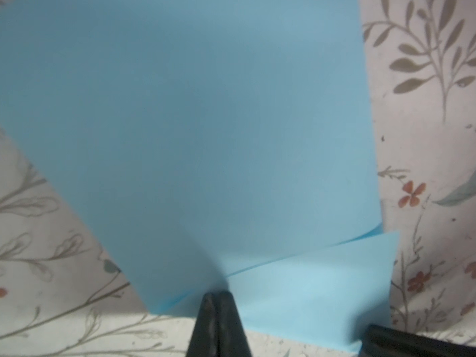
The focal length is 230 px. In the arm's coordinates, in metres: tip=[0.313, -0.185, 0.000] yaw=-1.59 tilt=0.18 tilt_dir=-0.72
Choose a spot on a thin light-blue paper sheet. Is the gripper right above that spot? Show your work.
Thin light-blue paper sheet: at (177, 134)
Where the gripper would land: (216, 301)
Gap right in the image ≈ -0.013 m
Gap up in the image ≈ 0.067 m
Image right, in the arm's axes = (cos(yaw), sin(yaw)) = (cos(-1.59), sin(-1.59)) = (-0.019, -1.000)
Image up, in the arm's axes = (-sin(yaw), cos(yaw)) = (1.000, -0.019)
Move = gap right × image right + gap up × image up = -0.013 × (-0.019, -1.000) + 0.067 × (1.000, -0.019) = (0.067, 0.012) m
New position = tip + move = (0.313, -0.185) + (0.067, 0.012) = (0.380, -0.173) m
Length of the move = √(0.067² + 0.012²) = 0.068 m
Lined up (within 0.02 m)? 0.068 ≥ 0.02, so no
